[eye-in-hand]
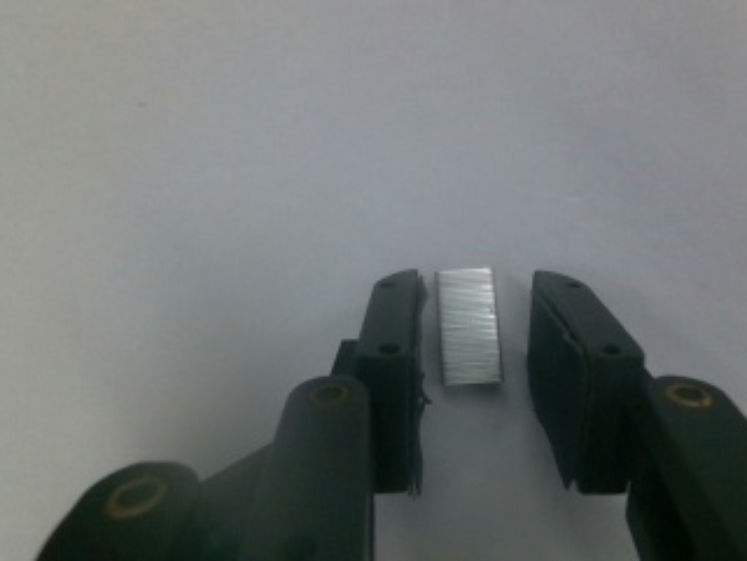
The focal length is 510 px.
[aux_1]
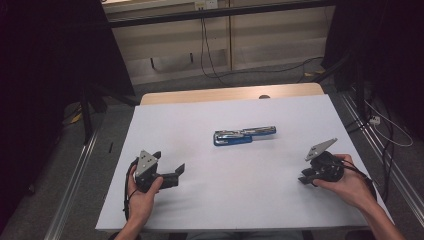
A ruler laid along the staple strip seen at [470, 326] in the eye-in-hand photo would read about 26 mm.
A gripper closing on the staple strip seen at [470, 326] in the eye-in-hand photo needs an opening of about 13 mm.
